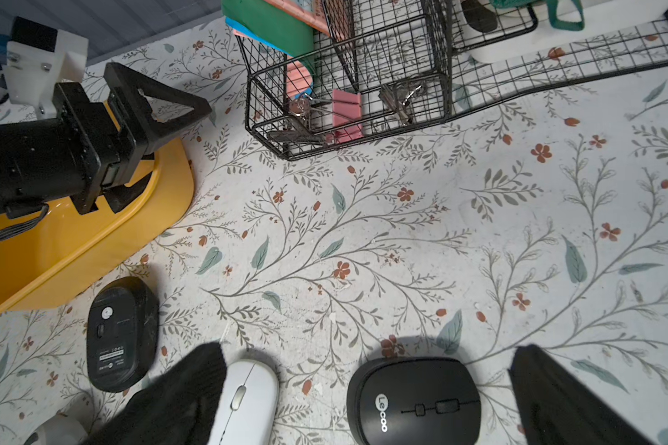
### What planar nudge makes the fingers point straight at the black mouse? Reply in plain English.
To line the gripper up with the black mouse, it should move 0.028 meters to the right and 0.141 meters down.

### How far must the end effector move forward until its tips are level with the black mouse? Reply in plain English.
The remaining forward travel before the fingers are even with the black mouse is 0.067 meters.

